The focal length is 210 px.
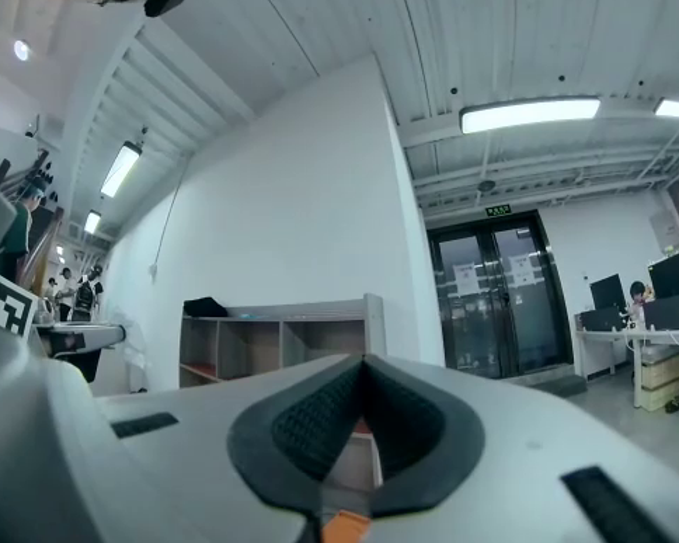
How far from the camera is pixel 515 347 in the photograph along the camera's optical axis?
2.203m

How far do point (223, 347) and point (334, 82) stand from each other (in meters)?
1.503

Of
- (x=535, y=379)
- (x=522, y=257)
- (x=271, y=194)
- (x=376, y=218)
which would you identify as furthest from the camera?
(x=522, y=257)

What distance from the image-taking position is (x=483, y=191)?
67.79 inches

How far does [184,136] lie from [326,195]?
1895mm

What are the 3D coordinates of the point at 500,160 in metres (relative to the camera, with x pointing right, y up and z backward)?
(1.721, 1.174, -1.680)

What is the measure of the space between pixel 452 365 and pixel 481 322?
2.398 feet

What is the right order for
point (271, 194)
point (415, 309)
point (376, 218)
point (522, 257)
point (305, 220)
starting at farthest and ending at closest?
1. point (522, 257)
2. point (271, 194)
3. point (305, 220)
4. point (376, 218)
5. point (415, 309)

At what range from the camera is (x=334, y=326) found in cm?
65.9

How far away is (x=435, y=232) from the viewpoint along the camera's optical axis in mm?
3029

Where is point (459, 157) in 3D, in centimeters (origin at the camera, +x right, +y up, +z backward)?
(125.1, 118.7, -179.2)

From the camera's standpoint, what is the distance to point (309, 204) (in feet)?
2.674

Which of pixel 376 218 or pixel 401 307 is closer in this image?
pixel 401 307

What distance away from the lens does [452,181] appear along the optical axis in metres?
1.933

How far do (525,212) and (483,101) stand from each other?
2123mm

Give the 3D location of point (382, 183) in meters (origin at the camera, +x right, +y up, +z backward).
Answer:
(0.148, 0.312, -0.689)

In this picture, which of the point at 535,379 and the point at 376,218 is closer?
the point at 376,218

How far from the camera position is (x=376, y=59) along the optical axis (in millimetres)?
946

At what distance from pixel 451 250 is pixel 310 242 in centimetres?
276.1

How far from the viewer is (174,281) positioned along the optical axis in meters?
1.221

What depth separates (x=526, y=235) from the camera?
2.335 meters

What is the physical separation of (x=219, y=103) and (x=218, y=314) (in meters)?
1.662

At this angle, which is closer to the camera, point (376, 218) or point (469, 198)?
point (376, 218)
